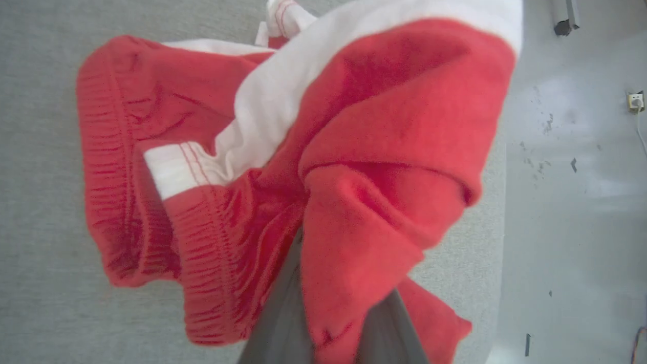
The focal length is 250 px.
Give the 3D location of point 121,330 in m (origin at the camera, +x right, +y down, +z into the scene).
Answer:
(-0.091, 0.067, 0.111)

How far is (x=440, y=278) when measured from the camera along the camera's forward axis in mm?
194

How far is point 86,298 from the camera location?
10.7 centimetres

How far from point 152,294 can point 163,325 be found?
0.016m

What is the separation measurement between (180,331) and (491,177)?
25.4 centimetres

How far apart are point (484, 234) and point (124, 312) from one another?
250mm

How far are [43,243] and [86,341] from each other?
0.046 m

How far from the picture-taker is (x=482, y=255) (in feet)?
0.692

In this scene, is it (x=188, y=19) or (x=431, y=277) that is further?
(x=431, y=277)

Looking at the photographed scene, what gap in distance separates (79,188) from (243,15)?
12.1 centimetres

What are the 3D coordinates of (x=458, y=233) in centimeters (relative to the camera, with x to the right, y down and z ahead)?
(10.9, 4.1, 20.4)

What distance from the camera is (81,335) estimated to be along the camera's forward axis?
0.105 meters

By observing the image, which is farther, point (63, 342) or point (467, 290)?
point (467, 290)

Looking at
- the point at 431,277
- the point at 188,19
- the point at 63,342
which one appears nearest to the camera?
the point at 63,342

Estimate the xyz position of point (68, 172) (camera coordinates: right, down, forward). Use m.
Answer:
(-0.111, -0.004, 0.107)

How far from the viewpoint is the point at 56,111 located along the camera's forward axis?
106 millimetres

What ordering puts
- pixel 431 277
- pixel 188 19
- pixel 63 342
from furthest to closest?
1. pixel 431 277
2. pixel 188 19
3. pixel 63 342

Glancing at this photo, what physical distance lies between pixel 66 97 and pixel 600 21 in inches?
75.88

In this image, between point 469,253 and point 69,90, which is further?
point 469,253

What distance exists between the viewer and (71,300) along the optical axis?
10.5cm

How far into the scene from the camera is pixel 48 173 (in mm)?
104

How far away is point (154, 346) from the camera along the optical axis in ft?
0.381

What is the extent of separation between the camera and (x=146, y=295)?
11.5 centimetres
